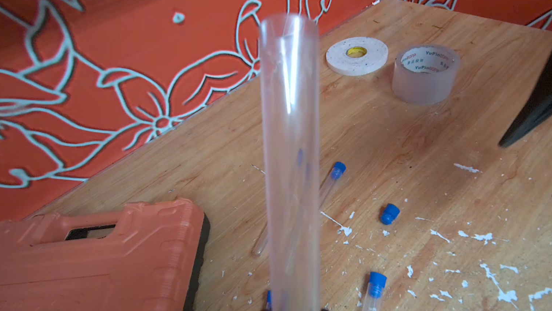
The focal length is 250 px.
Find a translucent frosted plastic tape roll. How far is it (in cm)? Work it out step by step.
Pixel: (426, 65)
Edge pixels: (422, 104), (429, 44)
Apparent size = sqrt((429 - 422)^2 + (104 - 44)^2) = 60 px
Real size: about 9.7 cm
Distance from the camera = focal length * real size / apparent size = 250 * 9.7 / 60 = 40.4 cm
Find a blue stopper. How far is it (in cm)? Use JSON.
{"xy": [390, 214], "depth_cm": 28.0}
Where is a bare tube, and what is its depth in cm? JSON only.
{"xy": [300, 307], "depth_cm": 6.6}
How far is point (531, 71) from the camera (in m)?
0.397
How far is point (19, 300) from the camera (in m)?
0.237
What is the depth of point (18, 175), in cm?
37.6
